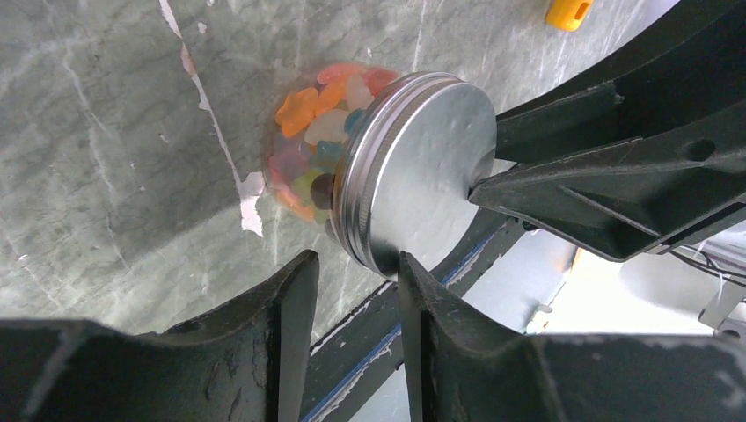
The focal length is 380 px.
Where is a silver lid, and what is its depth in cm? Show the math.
Location: (420, 151)
Opposite edges: (377, 272), (450, 75)
Size in the image = √((450 - 377)² + (272 - 75)²) = 210 px
Physical size ≈ 7.5 cm
Depth = focal length × physical size / size in the image = 380 × 7.5 / 210 = 13.6 cm
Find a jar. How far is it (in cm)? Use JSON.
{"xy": [379, 147], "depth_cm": 12.3}
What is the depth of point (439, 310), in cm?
8.6
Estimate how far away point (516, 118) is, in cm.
17.4
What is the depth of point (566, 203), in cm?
16.6
